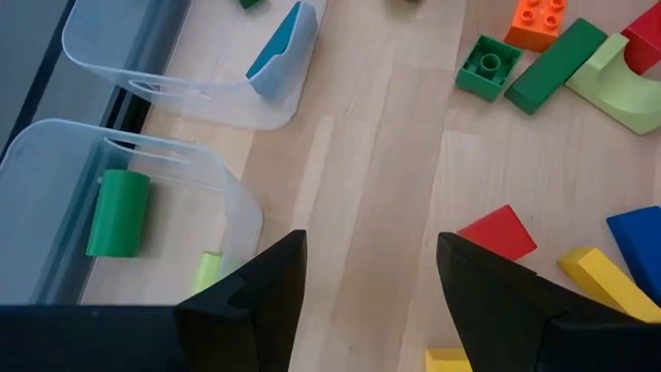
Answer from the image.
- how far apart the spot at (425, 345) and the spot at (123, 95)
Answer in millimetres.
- About 295 millimetres.
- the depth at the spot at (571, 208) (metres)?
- About 0.225 metres.
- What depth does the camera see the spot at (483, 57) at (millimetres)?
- About 232 millimetres.
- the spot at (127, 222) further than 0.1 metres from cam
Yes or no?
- Yes.
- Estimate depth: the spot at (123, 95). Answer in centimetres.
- About 26.8 centimetres.
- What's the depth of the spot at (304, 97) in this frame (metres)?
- About 0.268 metres.
